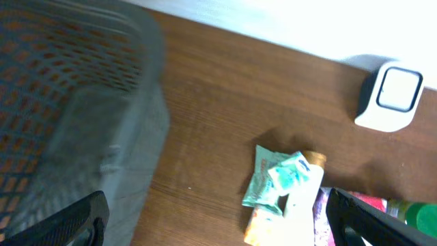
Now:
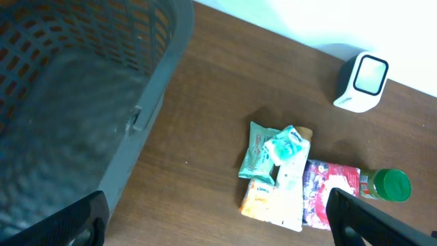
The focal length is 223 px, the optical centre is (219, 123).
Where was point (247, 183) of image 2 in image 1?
[251, 211]
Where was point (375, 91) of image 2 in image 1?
[406, 108]
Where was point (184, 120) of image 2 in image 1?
[188, 145]
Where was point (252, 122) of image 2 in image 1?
[258, 146]
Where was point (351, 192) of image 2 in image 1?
hidden
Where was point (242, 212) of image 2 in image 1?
[245, 241]
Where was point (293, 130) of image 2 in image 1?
[301, 157]
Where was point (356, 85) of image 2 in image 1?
[380, 102]
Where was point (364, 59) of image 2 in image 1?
[390, 71]
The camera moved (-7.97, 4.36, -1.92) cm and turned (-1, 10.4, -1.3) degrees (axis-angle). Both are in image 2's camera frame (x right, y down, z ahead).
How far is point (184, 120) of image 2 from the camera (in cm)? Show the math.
Match in image 1: (188, 145)
Lens distortion: small
With the camera's turn undone = (188, 145) rotated by (1, -10.4, 1.3) degrees = (145, 141)
Disparity in x = 145 - 184 = -39 px
Pixels from centre = 145 - 219 = -74 px
Depth = (focal length * move right - pixels from centre * move ahead) / disparity = (223 * (-7.97) - (-74) * (-1.92)) / (-39) = (-1777.31 - 142.08) / (-39) = -1919.39 / (-39) = 49.2 cm
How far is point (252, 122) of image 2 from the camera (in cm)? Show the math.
Match in image 1: (258, 146)
Lens distortion: small
With the camera's turn undone = (258, 146) rotated by (1, -10.4, 1.3) degrees = (217, 142)
Disparity in x = 217 - 252 = -35 px
Pixels from centre = 217 - 219 = -2 px
Depth = (focal length * move right - pixels from centre * move ahead) / disparity = (223 * (-7.97) - (-2) * (-1.92)) / (-35) = (-1777.31 - 3.84) / (-35) = -1781.15 / (-35) = 50.9 cm
